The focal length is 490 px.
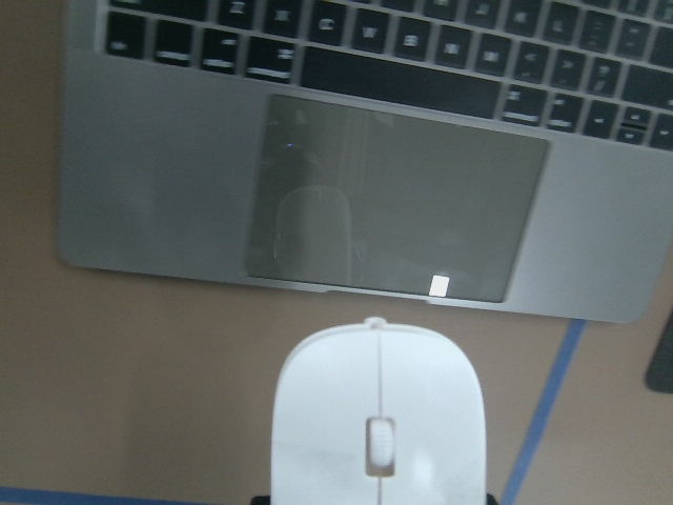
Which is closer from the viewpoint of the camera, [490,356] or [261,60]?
[261,60]

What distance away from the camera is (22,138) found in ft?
0.705

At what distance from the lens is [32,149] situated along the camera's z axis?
0.711ft

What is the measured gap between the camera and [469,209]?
0.243m

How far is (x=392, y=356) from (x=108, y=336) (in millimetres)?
177

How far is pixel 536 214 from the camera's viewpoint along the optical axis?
0.812ft

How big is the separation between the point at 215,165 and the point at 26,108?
83 mm

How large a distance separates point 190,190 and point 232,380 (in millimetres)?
104

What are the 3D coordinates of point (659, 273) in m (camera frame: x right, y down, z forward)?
(0.183, 0.010, 0.275)

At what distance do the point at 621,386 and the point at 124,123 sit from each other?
0.310 metres

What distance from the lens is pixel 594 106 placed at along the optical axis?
0.770 feet

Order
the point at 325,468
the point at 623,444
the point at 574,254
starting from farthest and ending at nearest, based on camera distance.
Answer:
the point at 623,444 > the point at 574,254 > the point at 325,468

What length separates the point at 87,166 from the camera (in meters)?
0.216

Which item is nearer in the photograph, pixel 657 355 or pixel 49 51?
pixel 49 51

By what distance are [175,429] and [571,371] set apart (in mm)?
228

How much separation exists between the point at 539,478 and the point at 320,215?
0.729ft

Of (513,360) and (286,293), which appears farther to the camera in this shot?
(513,360)

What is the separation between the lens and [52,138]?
8.51 inches

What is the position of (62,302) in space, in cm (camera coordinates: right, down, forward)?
(-13.3, 2.3, 23.7)

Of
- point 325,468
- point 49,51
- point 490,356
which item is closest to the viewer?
point 325,468

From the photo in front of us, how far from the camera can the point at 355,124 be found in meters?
0.225

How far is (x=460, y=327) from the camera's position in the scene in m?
0.268

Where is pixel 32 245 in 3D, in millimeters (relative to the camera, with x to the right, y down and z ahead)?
(-143, -4, 228)
